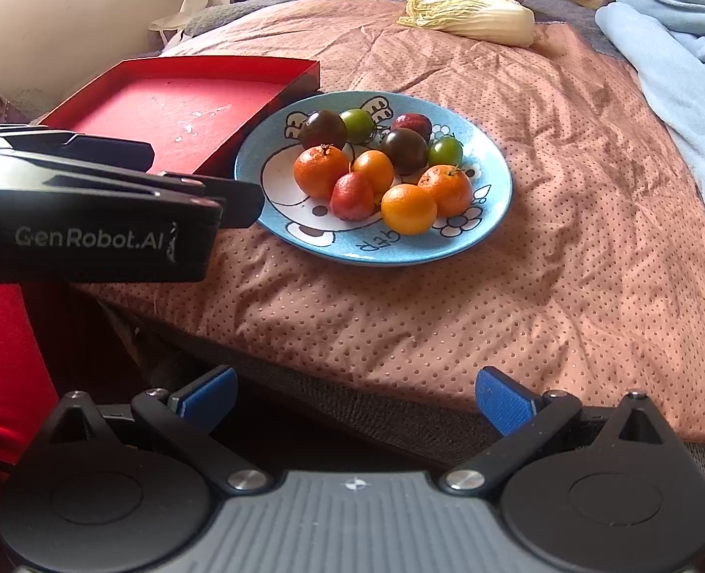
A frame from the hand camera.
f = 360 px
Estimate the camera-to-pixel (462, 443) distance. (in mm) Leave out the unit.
223
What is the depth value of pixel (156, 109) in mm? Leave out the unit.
350
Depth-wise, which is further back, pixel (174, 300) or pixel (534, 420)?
pixel (174, 300)
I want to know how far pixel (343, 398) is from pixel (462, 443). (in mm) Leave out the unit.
86
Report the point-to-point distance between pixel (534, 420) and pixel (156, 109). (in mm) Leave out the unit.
453
